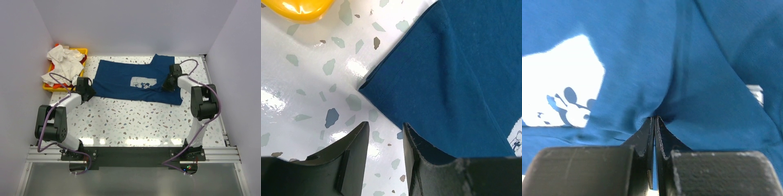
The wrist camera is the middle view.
**Question:** Is the navy t-shirt at (456, 61) further back in the scene than the spot at (318, 93)?
**Answer:** yep

**Question:** Relative to the spot at (437, 187), how far back does the spot at (397, 34) sit (cm)?
**Answer:** 12.6

**Question:** camera to the spot at (373, 103) longer than camera to the spot at (362, 140)?
**Answer:** yep

**Question:** How much distance separates the camera from the spot at (441, 51) (cm)?
**Answer:** 20.0

**Question:** distance the navy t-shirt at (456, 61) and the spot at (318, 93)
Give it in cm.
**Answer:** 17.5

**Question:** How far away does the spot at (412, 60) sit from the point where this was shot (cm)?
**Answer:** 18.6

